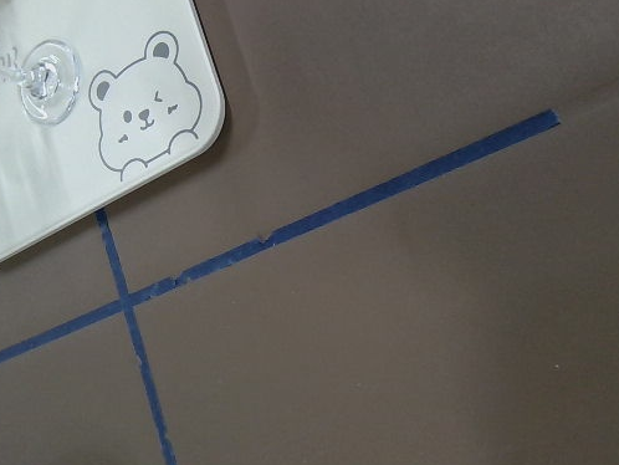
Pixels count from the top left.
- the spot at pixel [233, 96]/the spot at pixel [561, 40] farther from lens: spot at pixel [233, 96]
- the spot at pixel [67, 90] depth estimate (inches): 18.3
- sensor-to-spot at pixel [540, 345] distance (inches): 12.4
